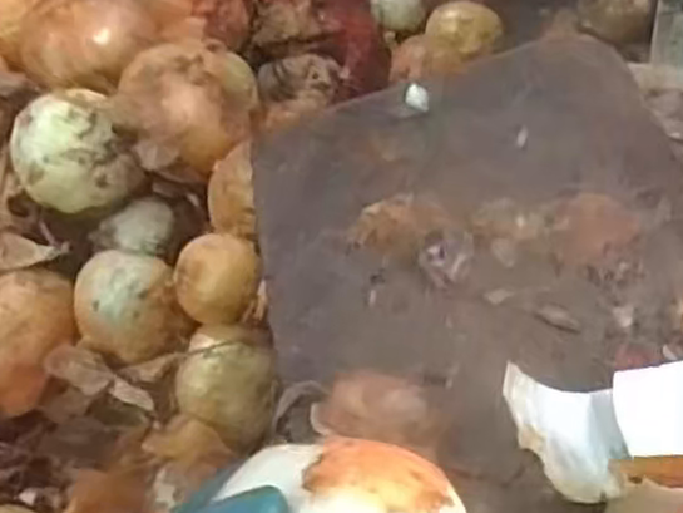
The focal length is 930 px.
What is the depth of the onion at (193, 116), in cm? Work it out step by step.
Edges: (110, 104), (258, 104)
Real size: about 10.8 cm
Size in the image = 258 - 110 = 148 px
Distance = focal length * real size / size in the image = 930 * 10.8 / 148 = 67.9 cm
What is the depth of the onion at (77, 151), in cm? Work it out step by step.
Edges: (40, 95), (101, 209)
Real size: about 9.4 cm
Size in the image = sqrt((101 - 40)^2 + (209 - 95)^2) = 129 px
Distance = focal length * real size / size in the image = 930 * 9.4 / 129 = 67.8 cm
